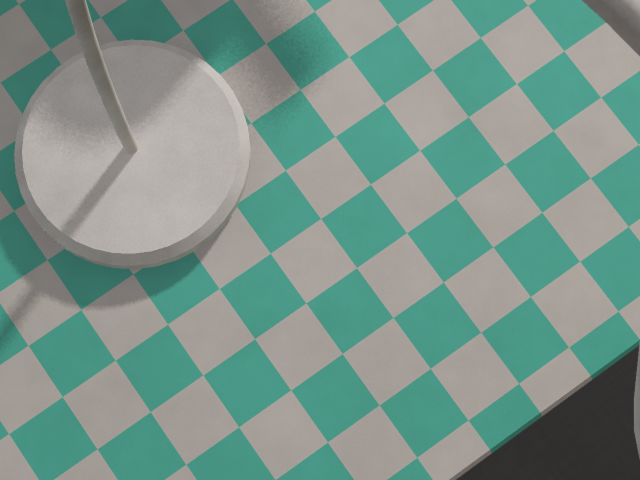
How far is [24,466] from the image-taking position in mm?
647

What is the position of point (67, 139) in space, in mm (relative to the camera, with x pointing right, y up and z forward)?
(-127, 51, 666)

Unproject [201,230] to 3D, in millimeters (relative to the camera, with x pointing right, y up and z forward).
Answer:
(-59, 5, 657)

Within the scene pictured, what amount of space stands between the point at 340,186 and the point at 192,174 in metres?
0.077

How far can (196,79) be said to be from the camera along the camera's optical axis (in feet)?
2.208

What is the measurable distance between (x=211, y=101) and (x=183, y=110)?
1.5 cm

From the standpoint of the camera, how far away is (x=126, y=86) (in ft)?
2.205

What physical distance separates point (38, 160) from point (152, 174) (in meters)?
0.058

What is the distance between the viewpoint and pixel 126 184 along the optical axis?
0.661 m

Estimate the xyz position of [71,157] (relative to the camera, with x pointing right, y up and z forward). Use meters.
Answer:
(-0.125, 0.041, 0.664)

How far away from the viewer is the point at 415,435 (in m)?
0.651

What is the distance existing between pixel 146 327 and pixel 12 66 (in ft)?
0.515

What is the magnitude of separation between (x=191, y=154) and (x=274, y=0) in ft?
0.331

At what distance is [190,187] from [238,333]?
0.252ft

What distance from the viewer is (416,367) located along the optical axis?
25.92 inches

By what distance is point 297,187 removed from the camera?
0.679 m

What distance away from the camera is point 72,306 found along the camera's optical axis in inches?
26.18

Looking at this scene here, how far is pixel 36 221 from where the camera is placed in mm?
675
